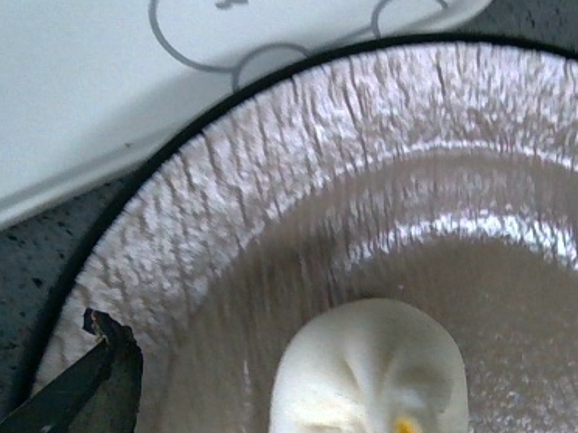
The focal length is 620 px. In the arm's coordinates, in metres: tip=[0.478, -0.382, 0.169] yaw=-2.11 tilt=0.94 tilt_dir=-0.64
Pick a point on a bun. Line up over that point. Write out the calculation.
Bun: pixel (369, 430)
Where the gripper would land: (347, 376)
Gap right in the picture ≈ 0.005 m
Gap up in the picture ≈ -0.011 m
Picture right, in the arm's axes = (cos(yaw), sin(yaw)) = (cos(-2.11), sin(-2.11)) = (-0.513, -0.858)
Picture up, in the arm's axes = (-sin(yaw), cos(yaw)) = (0.858, -0.513)
Move = gap right × picture right + gap up × picture up = 0.005 × (-0.513, -0.858) + (-0.011) × (0.858, -0.513) = (-0.012, 0.001) m
New position = tip + move = (0.478, -0.382) + (-0.012, 0.001) = (0.466, -0.381) m
Length of the move = √((-0.012)² + 0.001²) = 0.012 m
Lined up before the move (within 0.02 m)? 0.012 < 0.02, so yes
